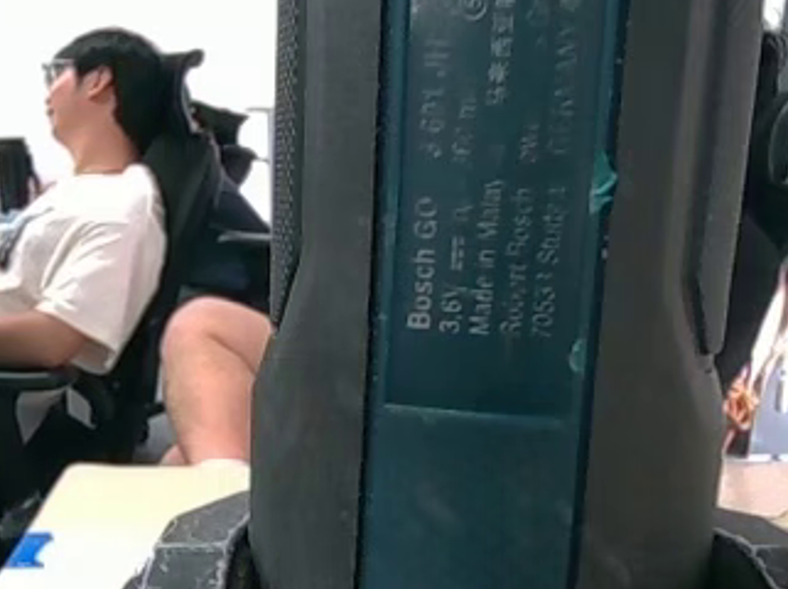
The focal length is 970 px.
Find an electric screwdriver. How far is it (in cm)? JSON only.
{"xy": [514, 101], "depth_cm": 6.1}
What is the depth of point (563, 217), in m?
0.06
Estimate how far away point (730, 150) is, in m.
0.07
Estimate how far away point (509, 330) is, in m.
0.06
